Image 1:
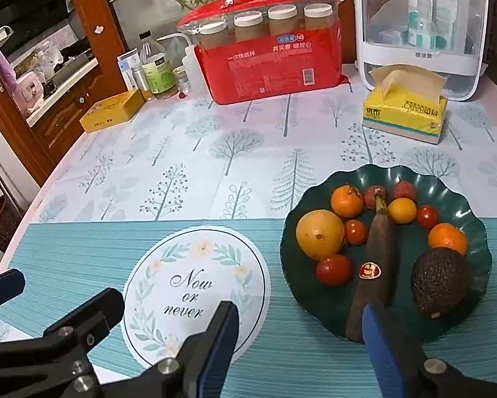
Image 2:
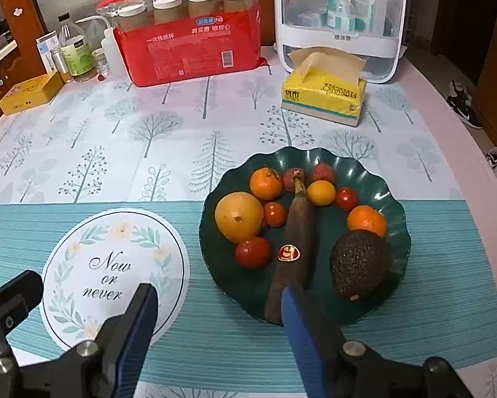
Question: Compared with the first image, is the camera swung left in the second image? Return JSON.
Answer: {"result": "no"}

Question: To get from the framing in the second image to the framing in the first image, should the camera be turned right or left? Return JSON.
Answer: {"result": "left"}

